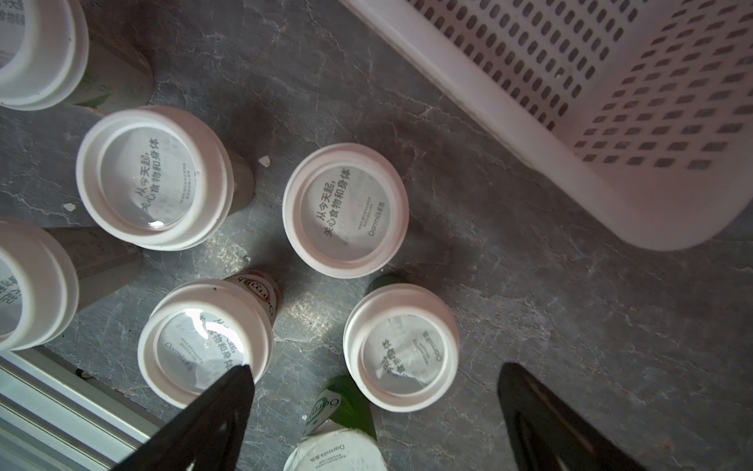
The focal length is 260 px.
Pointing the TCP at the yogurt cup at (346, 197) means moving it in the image up.
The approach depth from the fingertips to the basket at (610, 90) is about 6 inches.
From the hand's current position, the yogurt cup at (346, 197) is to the left.
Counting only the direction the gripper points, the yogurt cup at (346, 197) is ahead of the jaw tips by 3 inches.
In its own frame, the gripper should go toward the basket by 7 inches to the right and 3 inches up.
